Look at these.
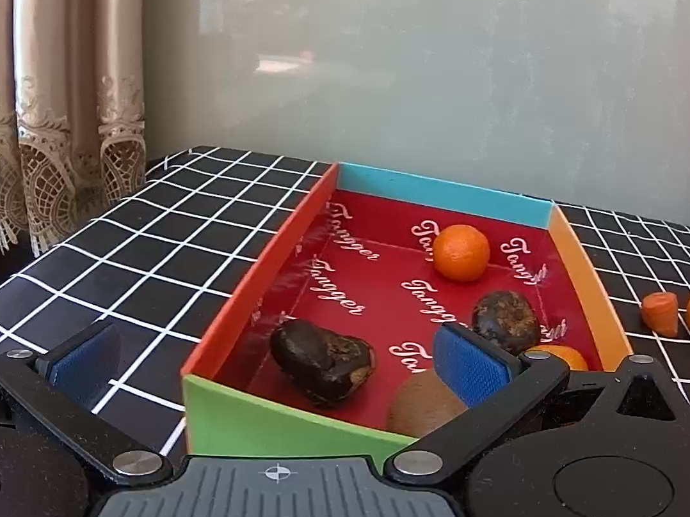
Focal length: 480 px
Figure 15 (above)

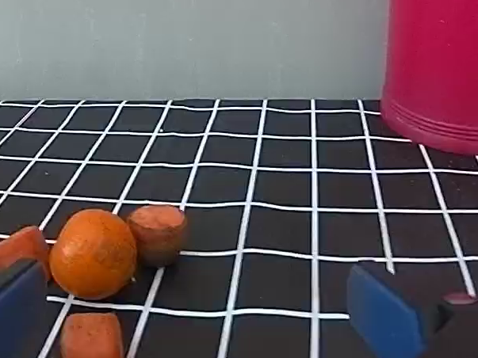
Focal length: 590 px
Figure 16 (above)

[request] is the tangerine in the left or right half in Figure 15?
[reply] Right
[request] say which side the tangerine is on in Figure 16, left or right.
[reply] Left
